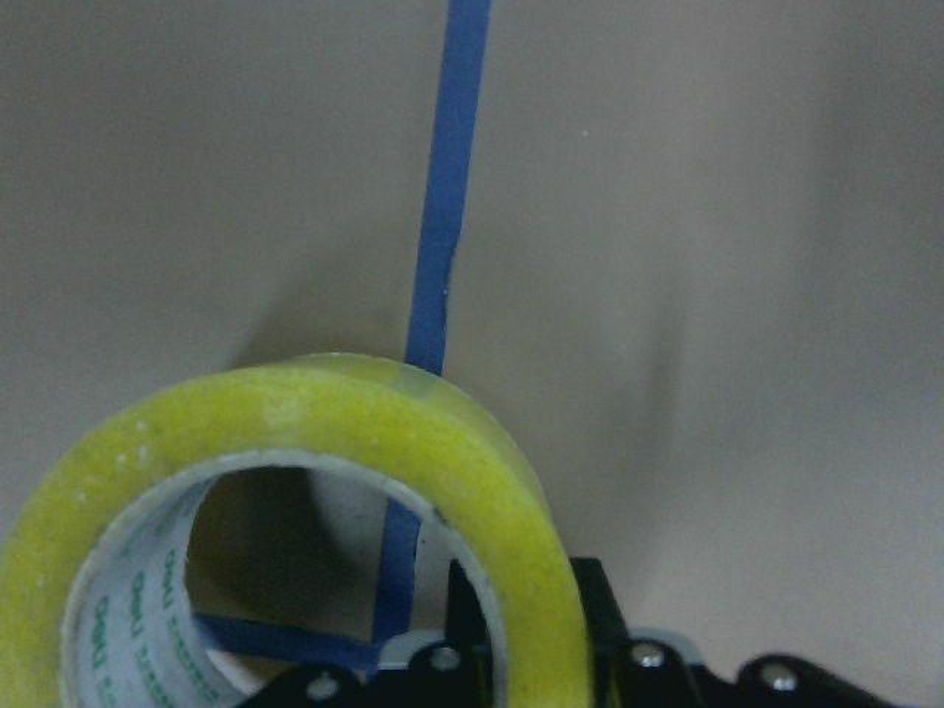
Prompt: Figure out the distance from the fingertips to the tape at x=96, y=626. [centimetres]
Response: roughly 9.0 cm

